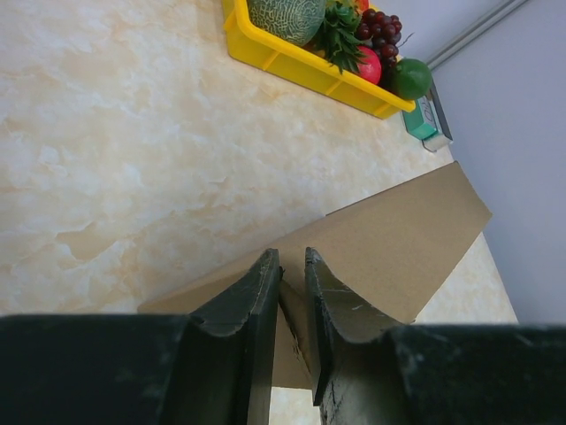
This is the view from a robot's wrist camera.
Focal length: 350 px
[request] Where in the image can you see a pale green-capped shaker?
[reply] not visible
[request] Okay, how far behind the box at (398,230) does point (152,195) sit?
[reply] 105 mm
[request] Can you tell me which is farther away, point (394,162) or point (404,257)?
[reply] point (394,162)
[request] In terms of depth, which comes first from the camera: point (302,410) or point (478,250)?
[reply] point (302,410)
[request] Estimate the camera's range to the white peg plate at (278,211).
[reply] no white peg plate visible
